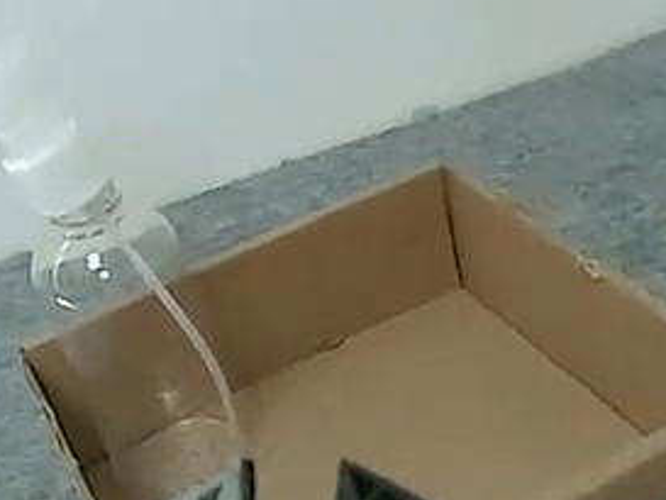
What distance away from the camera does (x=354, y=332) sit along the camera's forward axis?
1.644 feet

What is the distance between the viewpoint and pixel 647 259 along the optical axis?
492mm

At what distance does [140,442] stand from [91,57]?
0.711 feet

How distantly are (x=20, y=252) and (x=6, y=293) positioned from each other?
5.2 centimetres

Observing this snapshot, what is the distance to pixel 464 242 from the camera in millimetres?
496

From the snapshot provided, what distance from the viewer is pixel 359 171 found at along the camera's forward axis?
61.0 centimetres

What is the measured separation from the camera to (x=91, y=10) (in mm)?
568

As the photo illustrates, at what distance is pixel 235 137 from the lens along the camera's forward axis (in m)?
0.63

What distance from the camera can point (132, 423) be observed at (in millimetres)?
467

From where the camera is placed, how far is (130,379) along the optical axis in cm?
45.7

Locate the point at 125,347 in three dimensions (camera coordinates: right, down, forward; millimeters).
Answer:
(-85, 40, 451)

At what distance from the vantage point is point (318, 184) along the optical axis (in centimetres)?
61.1

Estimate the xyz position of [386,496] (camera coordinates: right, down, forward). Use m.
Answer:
(0.006, 0.028, 0.122)

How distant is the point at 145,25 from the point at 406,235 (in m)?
0.19

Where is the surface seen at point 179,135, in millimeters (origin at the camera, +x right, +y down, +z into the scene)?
(-85, -63, 618)

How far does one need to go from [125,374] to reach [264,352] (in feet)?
0.20
